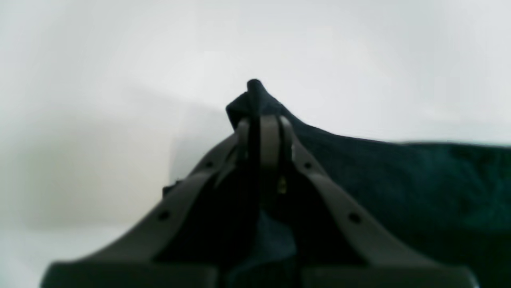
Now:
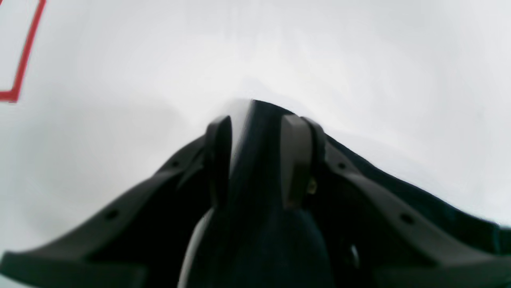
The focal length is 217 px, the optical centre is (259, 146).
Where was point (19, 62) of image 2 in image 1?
out of view
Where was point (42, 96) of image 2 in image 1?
out of view
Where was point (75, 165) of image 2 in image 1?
[101, 13]
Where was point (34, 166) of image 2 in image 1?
[59, 14]
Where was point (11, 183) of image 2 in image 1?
[36, 28]
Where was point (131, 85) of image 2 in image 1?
out of view
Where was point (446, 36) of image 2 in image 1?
out of view
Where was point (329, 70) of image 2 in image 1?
out of view
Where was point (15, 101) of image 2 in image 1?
out of view
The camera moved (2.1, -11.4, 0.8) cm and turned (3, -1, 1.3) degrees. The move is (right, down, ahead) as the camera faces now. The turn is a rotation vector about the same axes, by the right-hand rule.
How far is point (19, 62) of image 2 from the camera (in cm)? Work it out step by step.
Same point in image 1: out of view, so can't triangulate
Depth by eye ≈ 19.9 cm
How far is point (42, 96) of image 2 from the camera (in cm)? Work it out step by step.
Same point in image 1: out of view, so can't triangulate
Depth by eye ≈ 19.2 cm
